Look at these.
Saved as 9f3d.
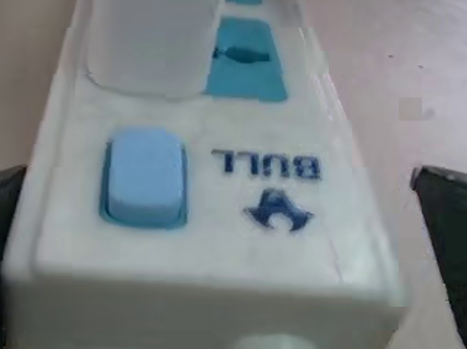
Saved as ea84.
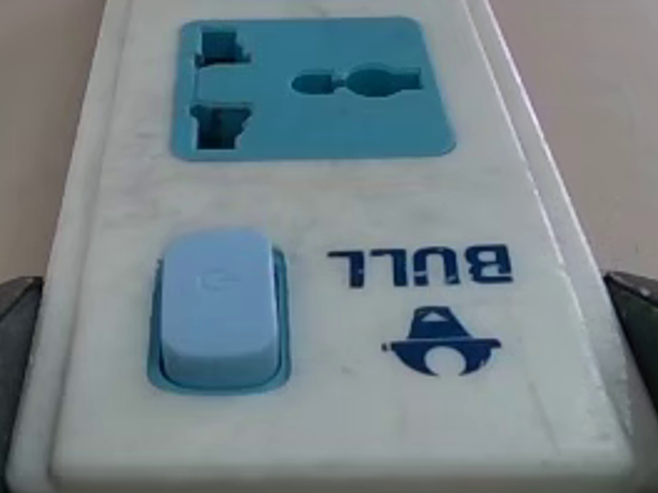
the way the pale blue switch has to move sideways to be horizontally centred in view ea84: right.
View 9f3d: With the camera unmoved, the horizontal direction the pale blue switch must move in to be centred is right.
